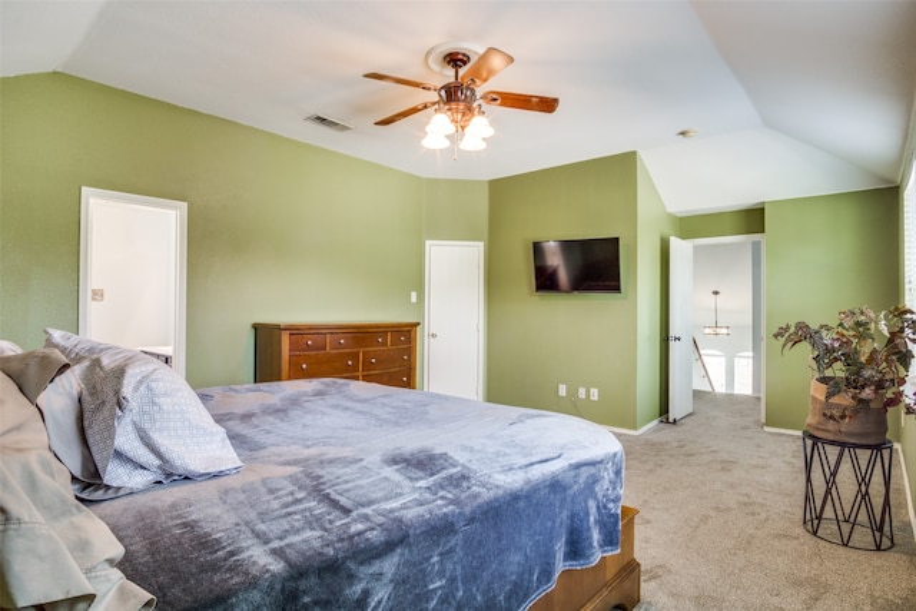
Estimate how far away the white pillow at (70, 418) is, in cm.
111.8
